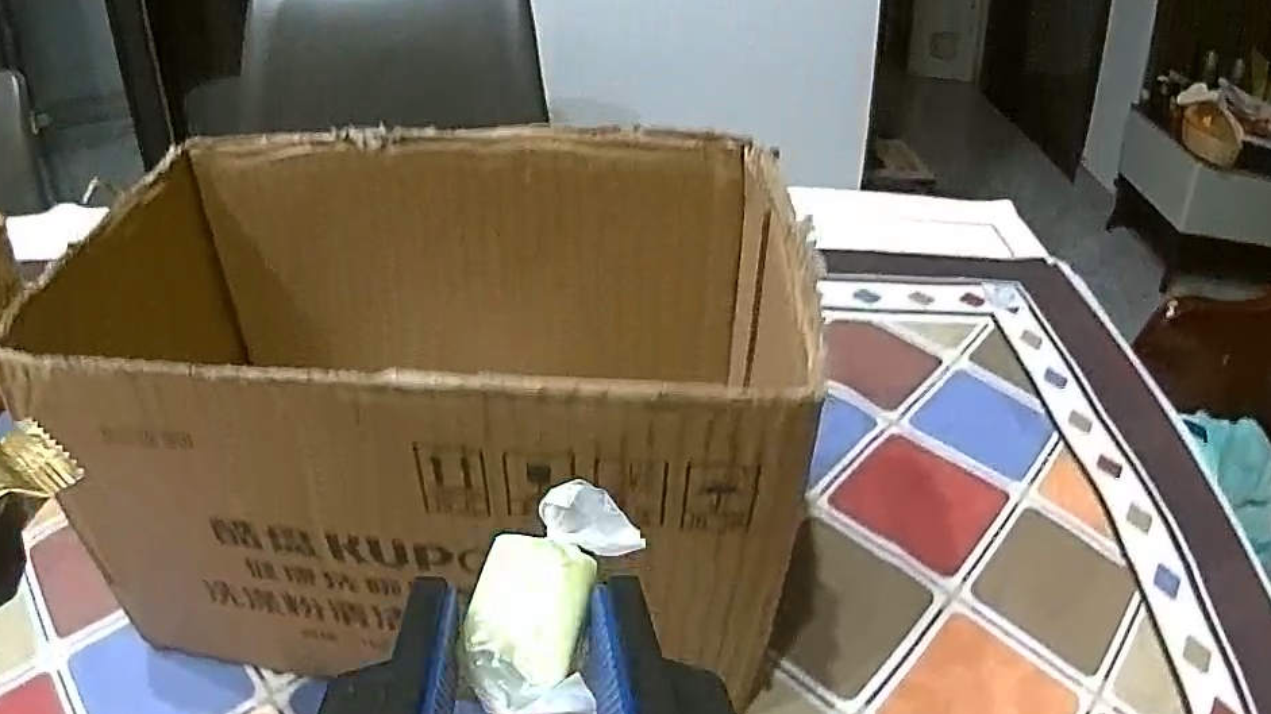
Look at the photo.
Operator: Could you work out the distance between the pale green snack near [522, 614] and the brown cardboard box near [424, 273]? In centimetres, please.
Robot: 23.7 centimeters
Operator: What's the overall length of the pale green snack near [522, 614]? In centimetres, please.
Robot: 2.5 centimeters
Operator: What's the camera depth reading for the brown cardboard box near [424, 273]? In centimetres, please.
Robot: 33.9 centimeters
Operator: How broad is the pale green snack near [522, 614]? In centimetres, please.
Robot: 1.7 centimeters
